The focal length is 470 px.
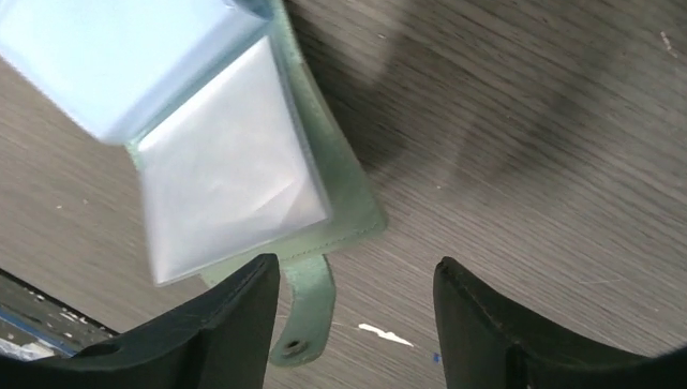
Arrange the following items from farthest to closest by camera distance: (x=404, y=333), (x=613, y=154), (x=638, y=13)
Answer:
(x=404, y=333) → (x=613, y=154) → (x=638, y=13)

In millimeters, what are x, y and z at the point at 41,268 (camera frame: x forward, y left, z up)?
(305, 196, -48)

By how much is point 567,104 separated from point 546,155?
18 millimetres

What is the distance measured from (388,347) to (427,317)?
36 millimetres

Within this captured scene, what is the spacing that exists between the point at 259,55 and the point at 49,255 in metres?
0.229

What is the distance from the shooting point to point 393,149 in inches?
6.35

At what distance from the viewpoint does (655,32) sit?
0.375 ft

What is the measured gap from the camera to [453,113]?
0.478 feet

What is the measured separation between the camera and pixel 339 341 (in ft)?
0.795

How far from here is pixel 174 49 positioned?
0.480 ft

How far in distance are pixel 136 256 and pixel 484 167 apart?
197 millimetres

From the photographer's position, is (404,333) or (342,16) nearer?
(342,16)

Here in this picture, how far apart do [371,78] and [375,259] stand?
0.266 ft

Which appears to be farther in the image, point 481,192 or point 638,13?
point 481,192

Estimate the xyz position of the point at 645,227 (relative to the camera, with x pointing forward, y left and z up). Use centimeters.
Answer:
(14.6, -9.9, -1.1)

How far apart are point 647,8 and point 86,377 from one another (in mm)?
137

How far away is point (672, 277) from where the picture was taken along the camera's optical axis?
0.501 ft

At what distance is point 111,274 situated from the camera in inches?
11.01

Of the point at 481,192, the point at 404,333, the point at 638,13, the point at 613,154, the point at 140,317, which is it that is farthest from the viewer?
the point at 140,317

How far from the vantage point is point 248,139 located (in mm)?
149

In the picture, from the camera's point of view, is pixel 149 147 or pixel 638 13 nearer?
pixel 638 13

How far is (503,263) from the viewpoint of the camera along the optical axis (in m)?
0.175

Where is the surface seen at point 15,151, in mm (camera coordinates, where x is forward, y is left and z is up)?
(238, 164, 21)
